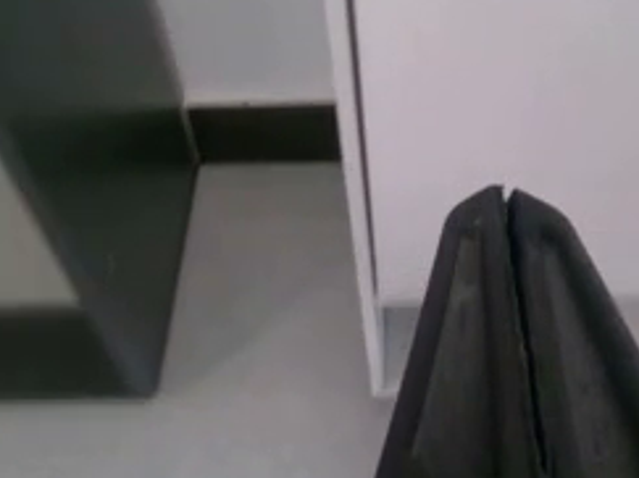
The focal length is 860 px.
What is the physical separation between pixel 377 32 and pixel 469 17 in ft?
0.144

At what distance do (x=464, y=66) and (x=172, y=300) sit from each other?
390 millimetres

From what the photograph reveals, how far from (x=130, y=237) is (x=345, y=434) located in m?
0.214

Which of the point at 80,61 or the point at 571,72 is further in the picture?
the point at 80,61

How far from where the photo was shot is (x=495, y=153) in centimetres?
45.9

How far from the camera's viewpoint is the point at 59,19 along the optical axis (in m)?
0.542

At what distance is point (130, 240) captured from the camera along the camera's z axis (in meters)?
0.650

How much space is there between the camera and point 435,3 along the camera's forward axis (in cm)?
39.2

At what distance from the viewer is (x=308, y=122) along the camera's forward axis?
0.798 m

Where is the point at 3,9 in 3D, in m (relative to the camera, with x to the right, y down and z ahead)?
(-0.161, -0.119, 0.473)

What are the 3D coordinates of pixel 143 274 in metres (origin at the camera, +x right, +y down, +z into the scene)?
(-0.129, 0.027, 0.671)

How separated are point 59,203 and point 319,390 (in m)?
0.249

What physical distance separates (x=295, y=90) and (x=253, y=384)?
0.263 m

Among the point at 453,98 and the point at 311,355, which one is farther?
the point at 311,355

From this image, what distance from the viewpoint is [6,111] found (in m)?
0.475

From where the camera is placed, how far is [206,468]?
642 mm

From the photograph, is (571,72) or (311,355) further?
(311,355)

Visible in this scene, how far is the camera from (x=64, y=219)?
0.539m

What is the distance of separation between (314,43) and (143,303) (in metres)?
0.257

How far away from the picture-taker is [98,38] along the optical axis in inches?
23.71

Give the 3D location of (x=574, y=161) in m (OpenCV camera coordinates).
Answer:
(0.139, -0.043, 0.457)
